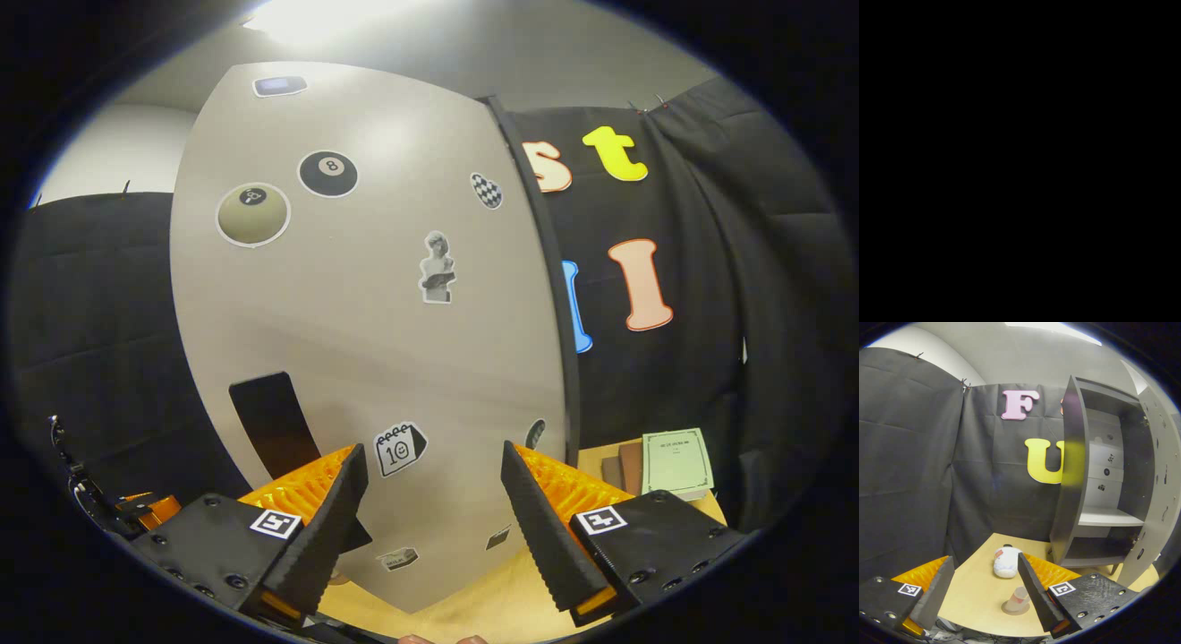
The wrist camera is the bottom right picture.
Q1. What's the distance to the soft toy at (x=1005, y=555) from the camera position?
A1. About 21.2 in

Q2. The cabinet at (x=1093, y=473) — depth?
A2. About 28.2 in

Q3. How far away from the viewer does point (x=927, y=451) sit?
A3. About 26.8 in

